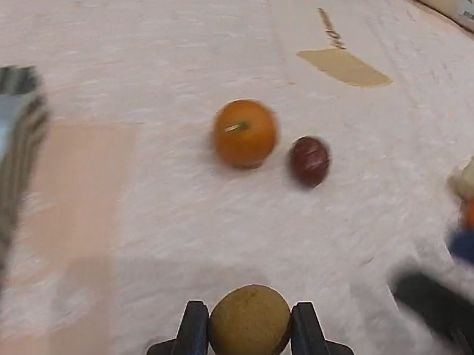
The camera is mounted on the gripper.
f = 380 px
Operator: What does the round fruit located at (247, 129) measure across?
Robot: 1.2 inches
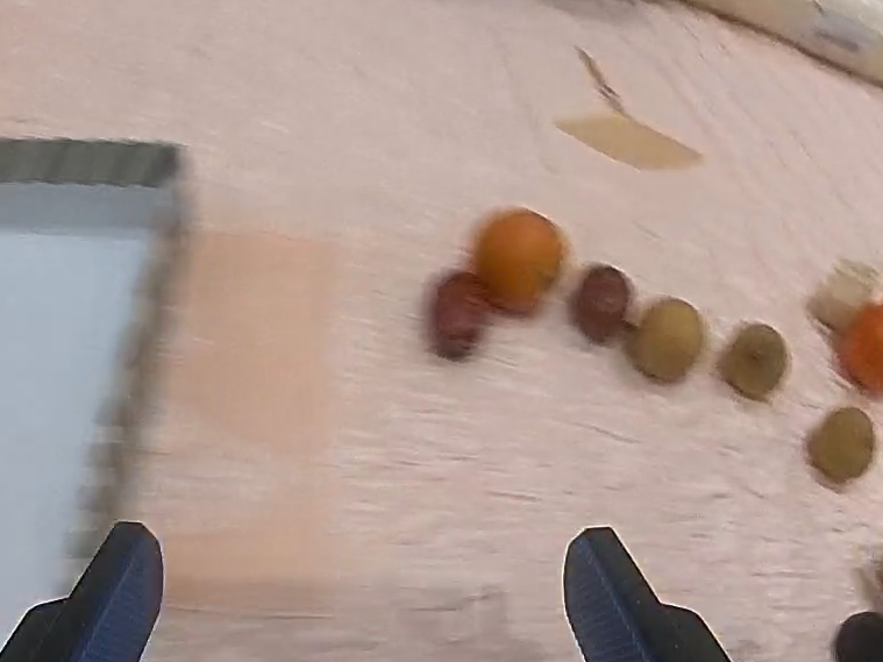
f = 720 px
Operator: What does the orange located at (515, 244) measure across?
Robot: 1.2 inches
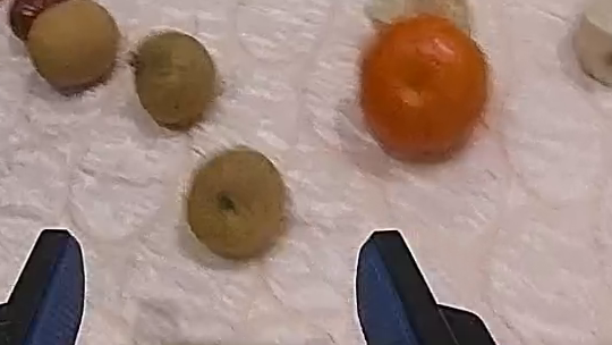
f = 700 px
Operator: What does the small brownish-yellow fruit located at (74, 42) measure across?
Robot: 1.1 inches
